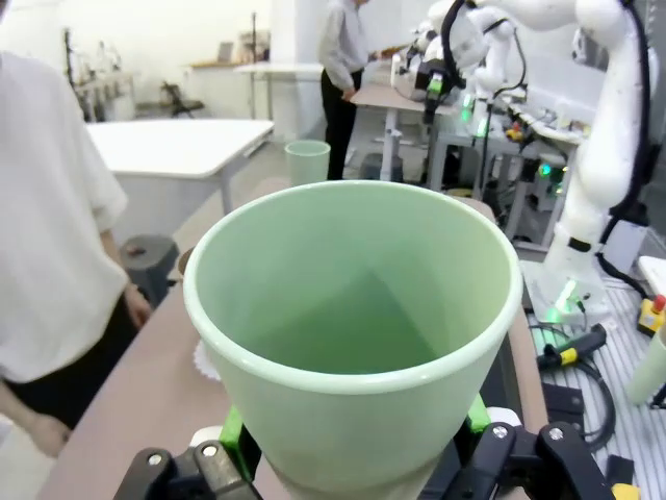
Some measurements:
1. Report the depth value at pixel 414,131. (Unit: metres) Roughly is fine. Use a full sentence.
Relative to the camera, pixel 414,131 sits at a depth of 3.84 m.
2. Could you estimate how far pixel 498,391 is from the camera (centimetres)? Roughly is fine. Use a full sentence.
Pixel 498,391 has a depth from the camera of 46 cm.
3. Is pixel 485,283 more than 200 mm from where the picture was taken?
No
